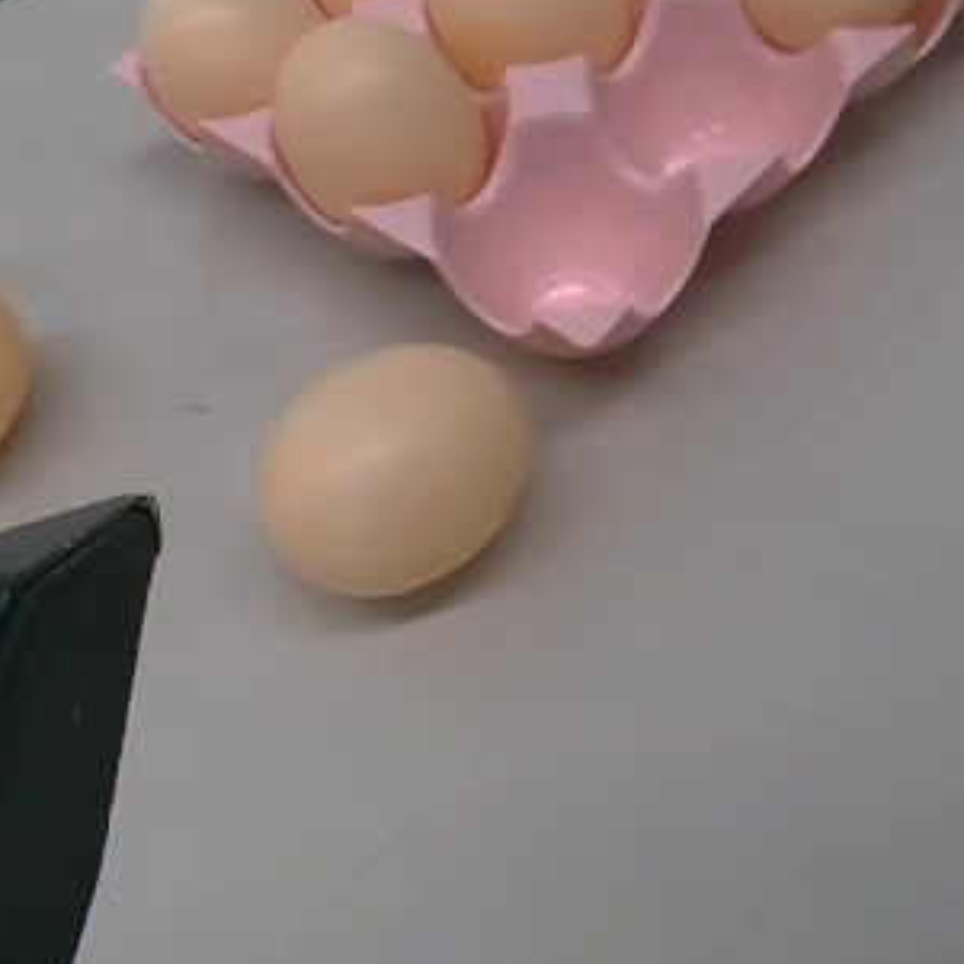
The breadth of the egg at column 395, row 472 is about 4.7 cm.
